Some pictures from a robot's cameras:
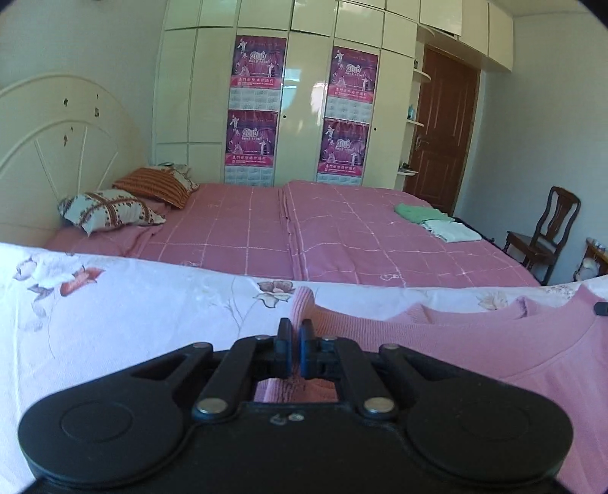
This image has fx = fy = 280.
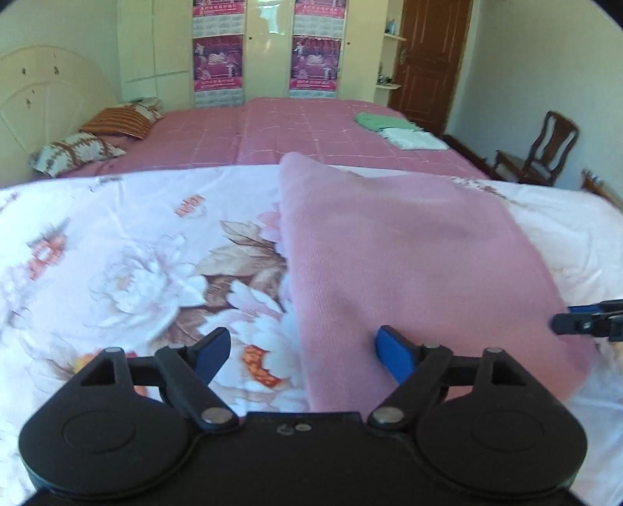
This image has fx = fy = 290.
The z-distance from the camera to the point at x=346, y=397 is 0.4 ft.
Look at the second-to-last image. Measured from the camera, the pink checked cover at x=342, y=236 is 3.3 ft away.
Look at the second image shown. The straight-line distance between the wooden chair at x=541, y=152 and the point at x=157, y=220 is 8.9 ft.
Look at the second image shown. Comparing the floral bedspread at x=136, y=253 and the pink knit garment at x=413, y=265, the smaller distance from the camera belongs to the pink knit garment.
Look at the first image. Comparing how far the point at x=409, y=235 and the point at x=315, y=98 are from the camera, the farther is the point at x=315, y=98.
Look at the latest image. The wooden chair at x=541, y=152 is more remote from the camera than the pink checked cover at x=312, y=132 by 1.9 ft.
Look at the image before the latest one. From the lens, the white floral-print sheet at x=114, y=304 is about 0.7 ft away.
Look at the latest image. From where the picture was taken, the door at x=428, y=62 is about 7.3 ft away.
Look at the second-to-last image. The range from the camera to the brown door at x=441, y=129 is 8.4 ft.
